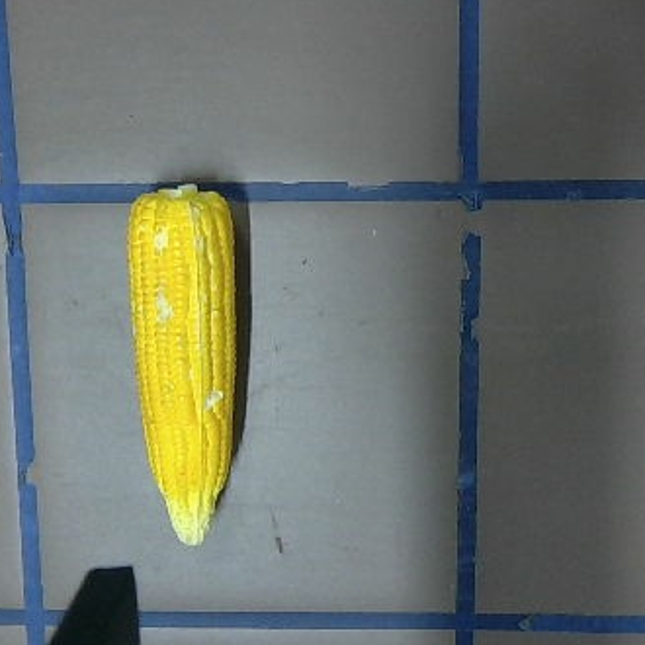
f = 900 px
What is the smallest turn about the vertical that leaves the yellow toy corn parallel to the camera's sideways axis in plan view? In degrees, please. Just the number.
89
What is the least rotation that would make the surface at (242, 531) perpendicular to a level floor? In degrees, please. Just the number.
90
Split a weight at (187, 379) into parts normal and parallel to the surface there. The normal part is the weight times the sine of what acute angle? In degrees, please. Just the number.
80
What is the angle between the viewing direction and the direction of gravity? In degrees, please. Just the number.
14
